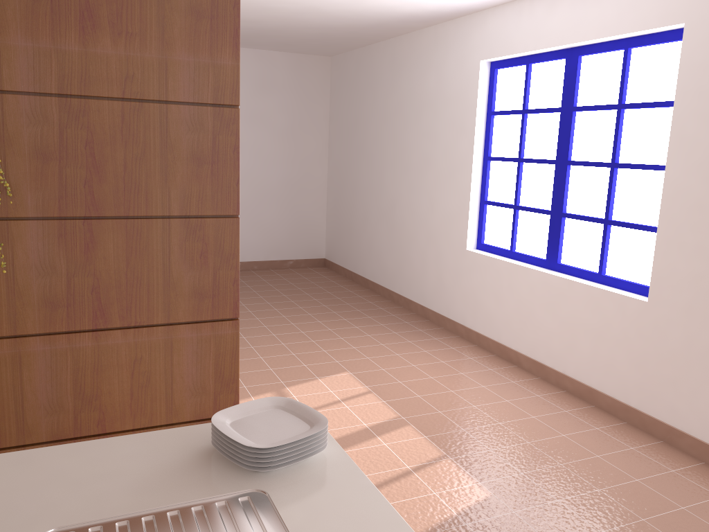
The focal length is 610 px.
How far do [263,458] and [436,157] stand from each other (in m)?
4.24

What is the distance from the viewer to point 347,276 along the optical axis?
276 inches

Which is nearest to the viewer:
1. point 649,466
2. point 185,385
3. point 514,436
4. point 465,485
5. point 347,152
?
point 185,385

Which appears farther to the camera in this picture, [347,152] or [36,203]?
[347,152]

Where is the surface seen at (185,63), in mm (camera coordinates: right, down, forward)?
(-585, -703, 2132)

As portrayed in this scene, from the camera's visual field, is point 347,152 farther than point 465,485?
Yes

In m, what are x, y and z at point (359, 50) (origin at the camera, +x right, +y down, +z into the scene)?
(0.05, -2.27, 6.48)

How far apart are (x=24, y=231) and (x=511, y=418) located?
263cm

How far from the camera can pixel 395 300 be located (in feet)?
19.6

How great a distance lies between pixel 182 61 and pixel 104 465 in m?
1.41

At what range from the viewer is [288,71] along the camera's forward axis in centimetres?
702

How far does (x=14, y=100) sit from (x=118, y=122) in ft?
1.02

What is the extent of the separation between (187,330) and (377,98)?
4.38m

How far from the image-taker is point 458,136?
4891mm

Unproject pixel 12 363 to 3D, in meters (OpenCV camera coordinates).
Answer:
(-1.16, 0.33, 2.09)

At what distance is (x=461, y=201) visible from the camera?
490cm

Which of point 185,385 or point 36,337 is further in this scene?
point 185,385

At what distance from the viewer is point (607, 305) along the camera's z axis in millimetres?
3587

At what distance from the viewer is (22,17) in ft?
6.27

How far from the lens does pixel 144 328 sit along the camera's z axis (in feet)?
7.37

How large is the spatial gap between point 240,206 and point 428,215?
2621 millimetres

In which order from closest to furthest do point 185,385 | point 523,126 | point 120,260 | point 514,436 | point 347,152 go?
point 120,260 < point 185,385 < point 514,436 < point 523,126 < point 347,152

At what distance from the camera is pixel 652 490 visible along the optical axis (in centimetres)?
278
